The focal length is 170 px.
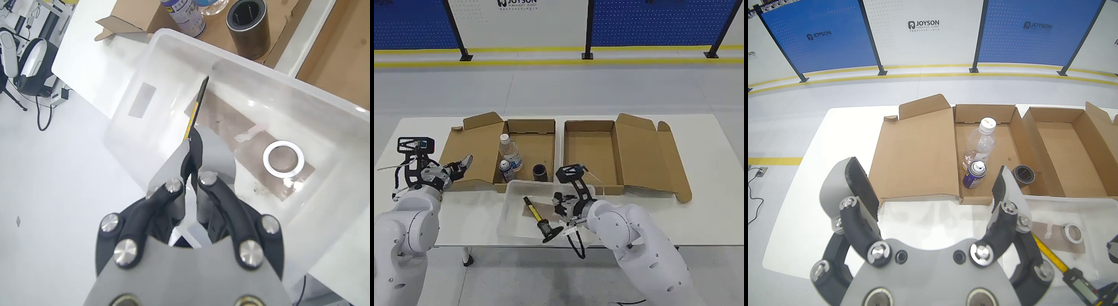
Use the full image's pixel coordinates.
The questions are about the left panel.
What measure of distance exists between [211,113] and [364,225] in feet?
0.819

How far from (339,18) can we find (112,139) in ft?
1.210

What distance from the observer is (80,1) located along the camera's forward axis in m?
0.540

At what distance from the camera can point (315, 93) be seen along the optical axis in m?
0.133

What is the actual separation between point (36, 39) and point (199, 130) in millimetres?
2922

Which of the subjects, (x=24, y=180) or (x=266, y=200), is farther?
(x=24, y=180)

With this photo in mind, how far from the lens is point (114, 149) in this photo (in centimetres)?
27.5

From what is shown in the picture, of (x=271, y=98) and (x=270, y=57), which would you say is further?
(x=271, y=98)

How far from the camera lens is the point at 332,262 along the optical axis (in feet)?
0.638

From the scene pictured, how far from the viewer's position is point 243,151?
249mm

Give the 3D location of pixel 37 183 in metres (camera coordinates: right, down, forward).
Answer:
(-1.891, 0.394, 2.124)

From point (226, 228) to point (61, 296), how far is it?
2.648 meters

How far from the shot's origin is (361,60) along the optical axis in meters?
0.178

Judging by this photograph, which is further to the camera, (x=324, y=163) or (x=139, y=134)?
(x=139, y=134)

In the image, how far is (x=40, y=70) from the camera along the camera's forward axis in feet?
6.194

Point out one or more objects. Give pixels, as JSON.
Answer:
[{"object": "yellow-and-black caliper", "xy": [197, 103]}, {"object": "white ring", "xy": [283, 158]}]

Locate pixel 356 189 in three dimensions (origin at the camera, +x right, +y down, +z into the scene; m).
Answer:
(0.209, 0.046, 0.184)

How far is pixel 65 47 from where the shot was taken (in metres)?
0.559
